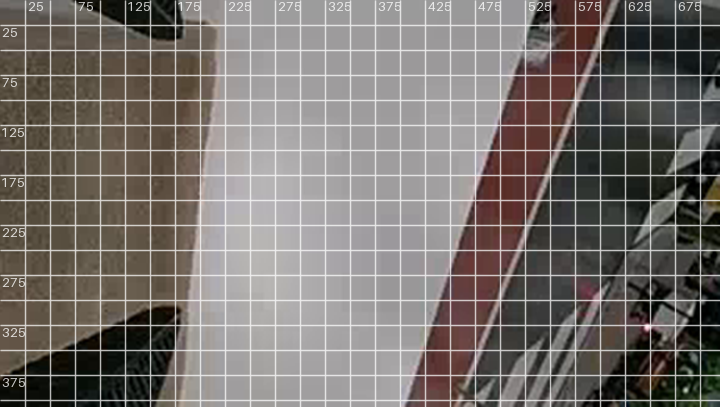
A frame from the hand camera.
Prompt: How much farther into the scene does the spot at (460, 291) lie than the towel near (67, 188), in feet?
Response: The spot at (460, 291) sits 8.9 feet further back.

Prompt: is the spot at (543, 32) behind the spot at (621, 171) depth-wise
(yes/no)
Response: no

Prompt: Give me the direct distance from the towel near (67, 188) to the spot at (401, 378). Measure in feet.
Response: My estimate is 1.9 feet.

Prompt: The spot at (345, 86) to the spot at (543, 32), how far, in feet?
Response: Roughly 6.1 feet in a straight line.

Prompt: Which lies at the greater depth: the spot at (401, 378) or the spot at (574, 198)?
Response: I think the spot at (574, 198).

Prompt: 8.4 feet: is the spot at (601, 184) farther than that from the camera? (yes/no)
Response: yes

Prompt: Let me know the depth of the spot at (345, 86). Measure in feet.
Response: Close to 1.3 feet.

